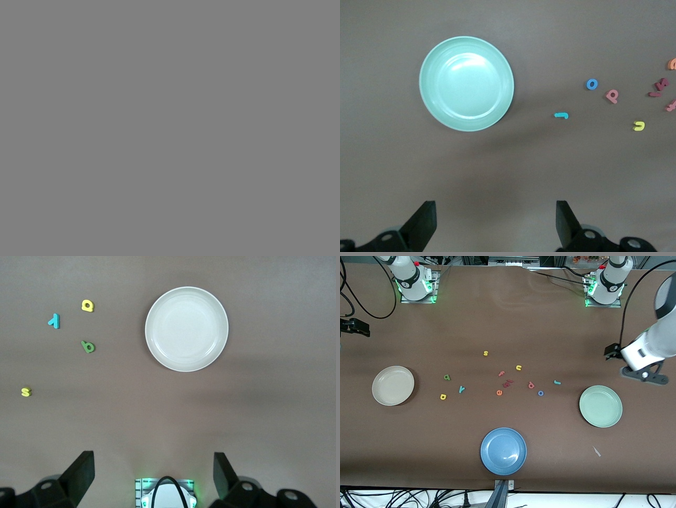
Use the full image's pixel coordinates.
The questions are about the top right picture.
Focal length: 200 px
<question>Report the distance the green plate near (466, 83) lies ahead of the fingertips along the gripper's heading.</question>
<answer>about 11.5in</answer>
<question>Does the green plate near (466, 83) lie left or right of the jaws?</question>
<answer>left</answer>
